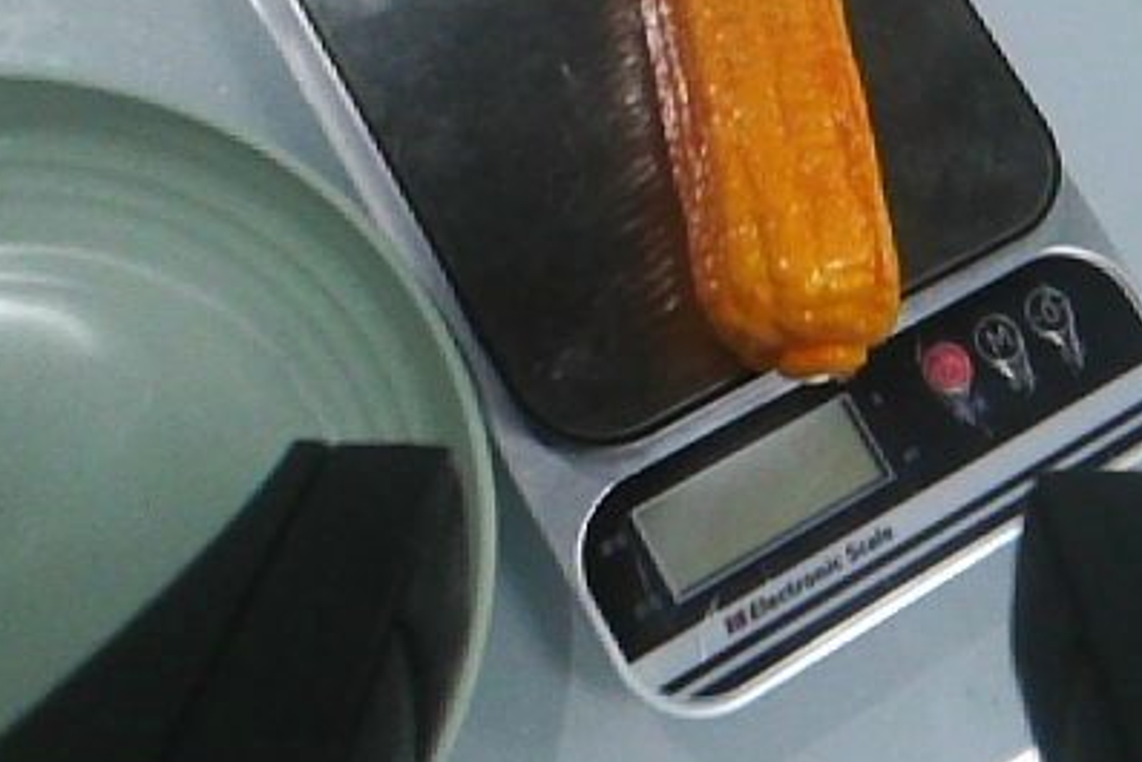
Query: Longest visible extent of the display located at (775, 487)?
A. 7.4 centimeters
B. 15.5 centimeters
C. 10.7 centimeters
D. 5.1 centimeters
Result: D
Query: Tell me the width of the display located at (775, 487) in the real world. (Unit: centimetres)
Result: 1.9 centimeters
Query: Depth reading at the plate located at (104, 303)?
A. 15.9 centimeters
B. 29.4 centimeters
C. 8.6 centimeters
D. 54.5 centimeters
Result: B
